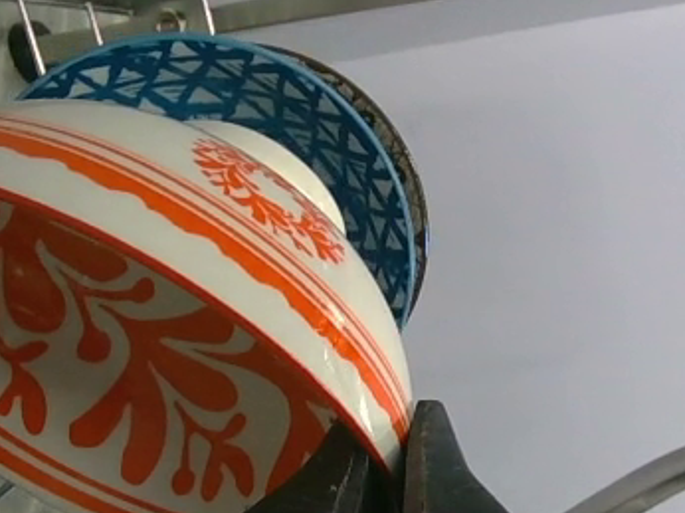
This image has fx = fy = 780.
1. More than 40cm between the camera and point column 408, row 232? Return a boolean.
false
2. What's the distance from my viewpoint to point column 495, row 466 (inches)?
24.8
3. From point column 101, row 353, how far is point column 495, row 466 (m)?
0.513
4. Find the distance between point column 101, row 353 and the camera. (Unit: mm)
174
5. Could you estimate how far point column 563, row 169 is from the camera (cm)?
61.4
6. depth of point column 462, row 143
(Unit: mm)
631
